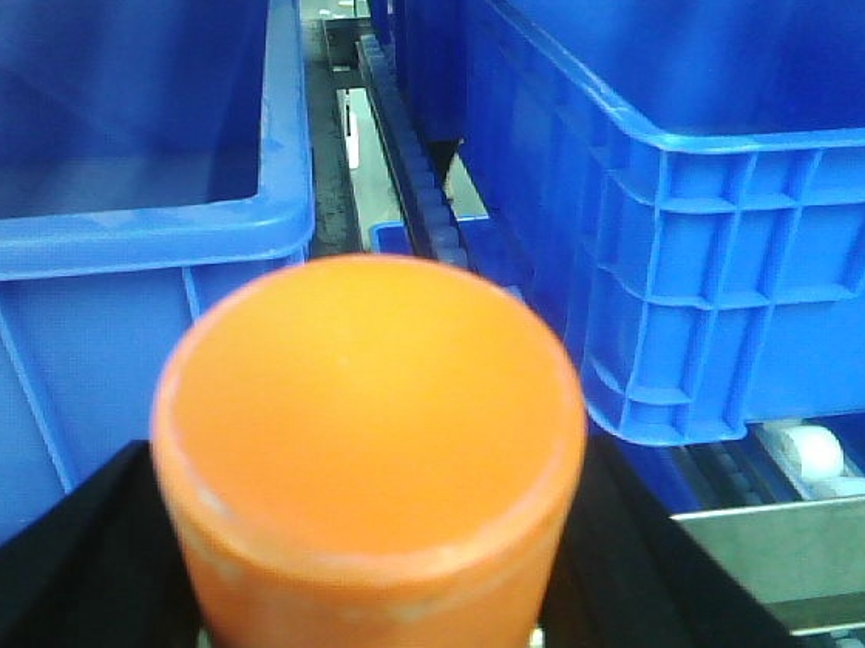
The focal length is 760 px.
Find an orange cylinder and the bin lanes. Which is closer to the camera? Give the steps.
Orange cylinder: at (368, 428), depth: about 7.7 cm
Bin lanes: at (414, 182), depth: about 63.3 cm
Compare the depths: 7.7 < 63.3
Closer to the camera: orange cylinder
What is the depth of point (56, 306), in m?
0.259
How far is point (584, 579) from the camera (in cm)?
7.9
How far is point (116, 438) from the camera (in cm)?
30.3
